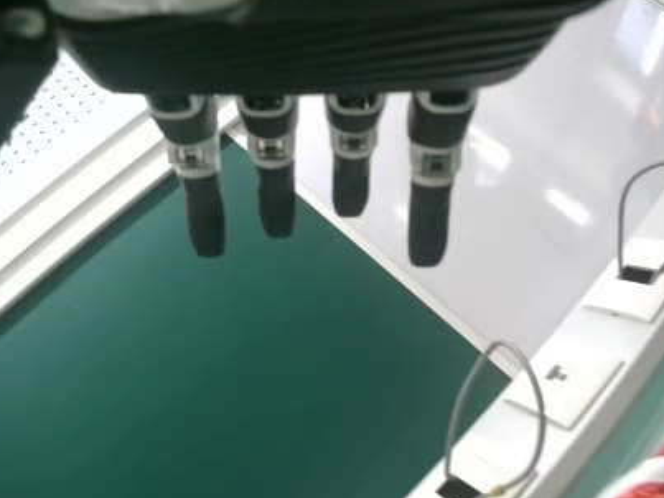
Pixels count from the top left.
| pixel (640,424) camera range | 511 millimeters |
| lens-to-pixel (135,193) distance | 711 millimeters |
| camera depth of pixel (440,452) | 588 millimeters |
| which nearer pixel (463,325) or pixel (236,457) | Pixel (236,457) |
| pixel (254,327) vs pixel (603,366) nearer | Pixel (603,366) |
